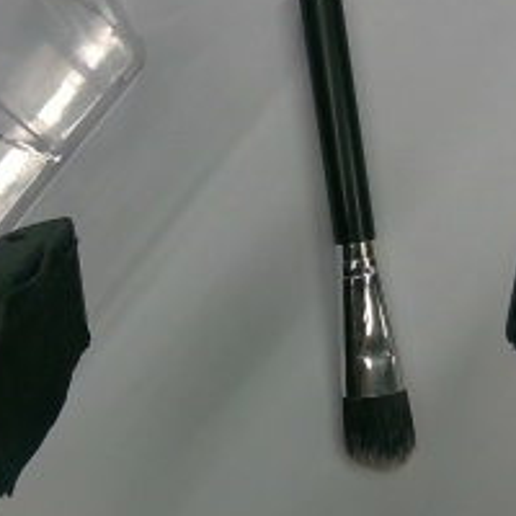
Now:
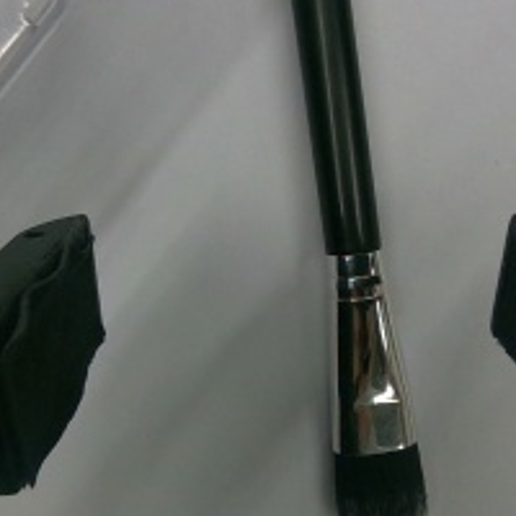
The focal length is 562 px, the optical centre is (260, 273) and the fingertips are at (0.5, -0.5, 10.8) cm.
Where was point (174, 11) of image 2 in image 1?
[222, 68]
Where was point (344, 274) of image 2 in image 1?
[348, 258]
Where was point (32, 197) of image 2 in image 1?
[114, 206]
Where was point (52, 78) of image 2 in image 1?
[132, 118]
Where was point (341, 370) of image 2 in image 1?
[347, 330]
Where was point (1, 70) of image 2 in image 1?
[95, 113]
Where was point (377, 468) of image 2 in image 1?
[375, 408]
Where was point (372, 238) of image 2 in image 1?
[369, 229]
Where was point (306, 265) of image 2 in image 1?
[320, 253]
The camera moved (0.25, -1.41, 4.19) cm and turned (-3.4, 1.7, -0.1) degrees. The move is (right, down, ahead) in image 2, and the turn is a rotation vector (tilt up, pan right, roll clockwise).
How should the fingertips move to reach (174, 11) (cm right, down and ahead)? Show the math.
Same point in image 1: (222, 68)
Lens distortion: small
With the camera's turn undone = (222, 68) rotated by (3.4, -1.7, 0.1) degrees = (204, 29)
Shift in x = 204 - 174 = 30 px
Pixels from centre = 204 - 260 = -56 px
Depth = (focal length * move right - pixels from centre * move ahead) / shift = (562 * 0.25 - (-56) * 4.19) / 30 = (140.5 - (-234.64)) / 30 = 375.14 / 30 = 12.5 cm
Right of the camera = (x - centre x) * depth / focal length = (174 - 260) * 12.5 / 562 = -1.9 cm
Down from the camera = (y - centre y) * depth / focal length = (11 - 273) * 12.5 / 562 = -5.8 cm
Offset = (right, down, depth) - fingertips = (-1.9, -5.8, 12.5) - (0.5, -0.5, 10.8) = (-2.4, -5.3, 1.7) cm
If I closed now, would that point be between the fingertips? no
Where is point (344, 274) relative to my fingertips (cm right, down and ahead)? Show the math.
Same point in image 1: (348, 258)
Lens distortion: small
With the camera's turn undone = (348, 258) rotated by (3.4, -1.7, 0.1) degrees = (331, 225)
Shift in y = 225 - 274 = -49 px
Pixels from centre = 225 - 273 = -48 px
Depth = (focal length * move down - pixels from centre * move ahead) / shift = (562 * (-1.41) - (-48) * 4.19) / (-49) = (-792.42 - (-201.12)) / (-49) = -591.3 / (-49) = 12.1 cm
Right of the camera = (x - centre x) * depth / focal length = (344 - 260) * 12.1 / 562 = 1.8 cm
Down from the camera = (y - centre y) * depth / focal length = (274 - 273) * 12.1 / 562 = 0.0 cm
Offset = (right, down, depth) - fingertips = (1.8, 0.0, 12.1) - (0.5, -0.5, 10.8) = (1.3, 0.5, 1.3) cm
If I closed now, would that point be between the fingertips? maybe
